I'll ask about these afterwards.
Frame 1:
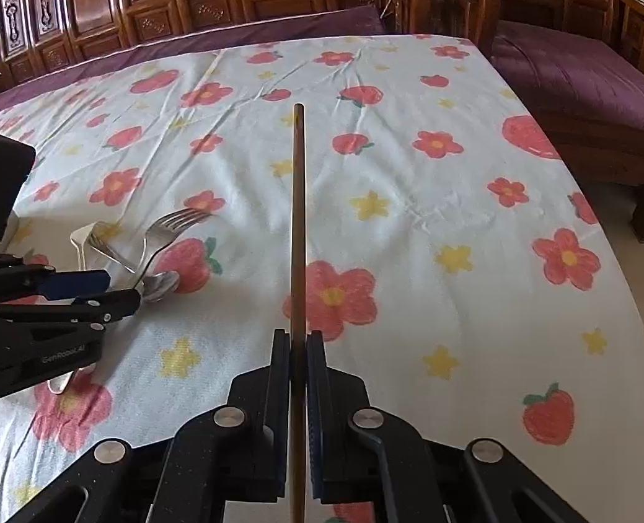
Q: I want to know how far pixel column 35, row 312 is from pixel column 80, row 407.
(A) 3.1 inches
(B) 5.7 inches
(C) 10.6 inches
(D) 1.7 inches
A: (A) 3.1 inches
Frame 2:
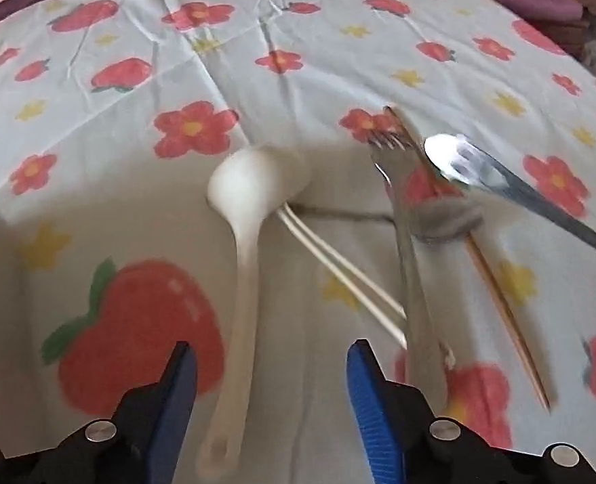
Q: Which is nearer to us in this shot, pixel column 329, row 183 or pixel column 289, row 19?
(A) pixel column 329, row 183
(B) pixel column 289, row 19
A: (A) pixel column 329, row 183
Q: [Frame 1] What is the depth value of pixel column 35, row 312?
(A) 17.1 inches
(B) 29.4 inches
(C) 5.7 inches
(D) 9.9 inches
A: (C) 5.7 inches
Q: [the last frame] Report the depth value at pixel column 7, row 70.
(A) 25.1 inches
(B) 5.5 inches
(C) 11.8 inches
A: (C) 11.8 inches
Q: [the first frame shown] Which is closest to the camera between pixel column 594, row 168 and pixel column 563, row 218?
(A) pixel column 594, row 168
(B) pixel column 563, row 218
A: (B) pixel column 563, row 218
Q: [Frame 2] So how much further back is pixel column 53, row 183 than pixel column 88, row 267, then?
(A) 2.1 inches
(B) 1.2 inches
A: (B) 1.2 inches
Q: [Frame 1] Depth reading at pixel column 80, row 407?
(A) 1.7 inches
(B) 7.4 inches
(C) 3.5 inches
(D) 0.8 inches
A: (B) 7.4 inches
